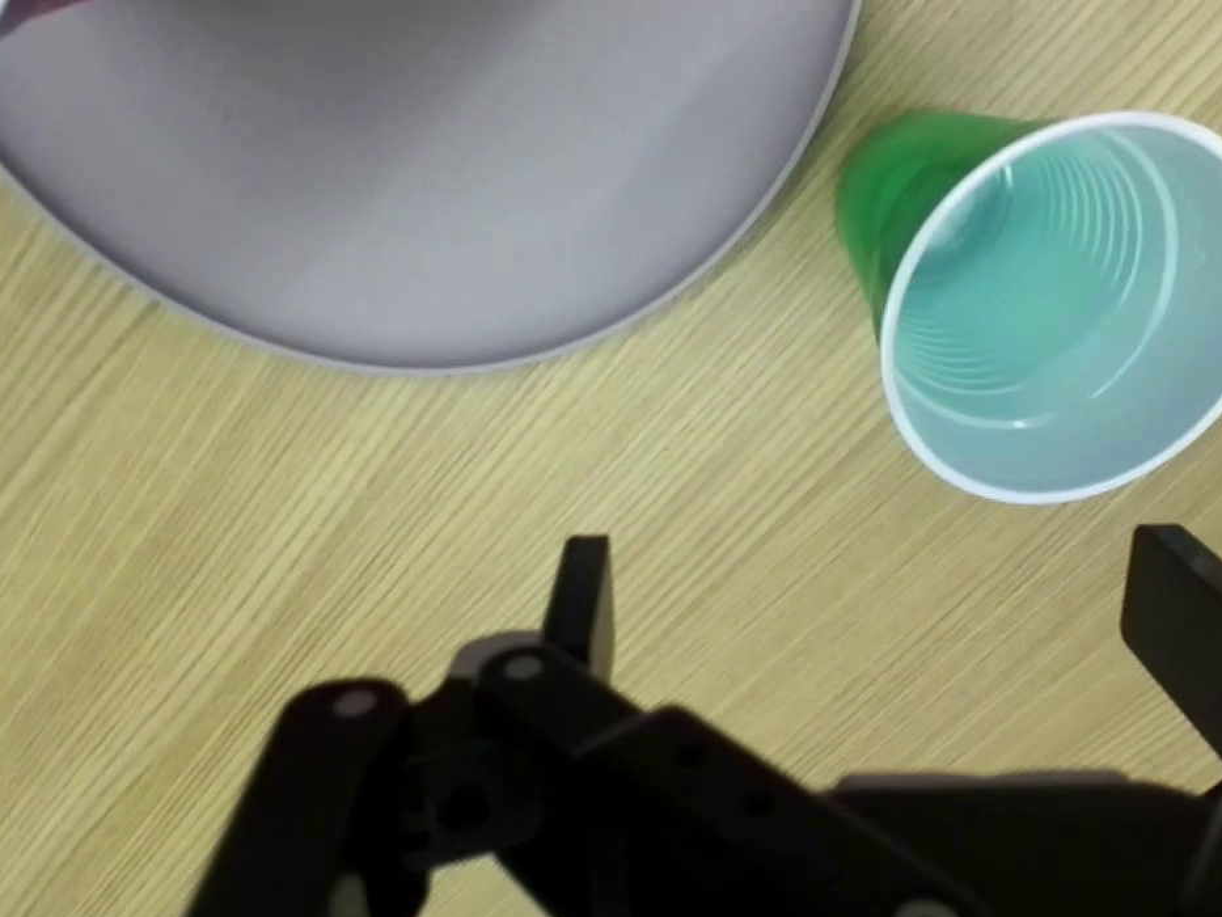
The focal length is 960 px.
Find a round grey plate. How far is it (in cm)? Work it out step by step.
Pixel: (415, 181)
Edges: (21, 186), (778, 186)
Size in the image = 778 - 21 = 757 px
Actual size ~ 22.8 cm
Depth = focal length * actual size / size in the image = 960 * 22.8 / 757 = 28.9 cm
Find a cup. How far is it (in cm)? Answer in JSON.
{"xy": [1062, 244], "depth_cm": 28.2}
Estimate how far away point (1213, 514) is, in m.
0.386
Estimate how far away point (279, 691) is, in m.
0.395
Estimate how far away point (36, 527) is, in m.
0.351
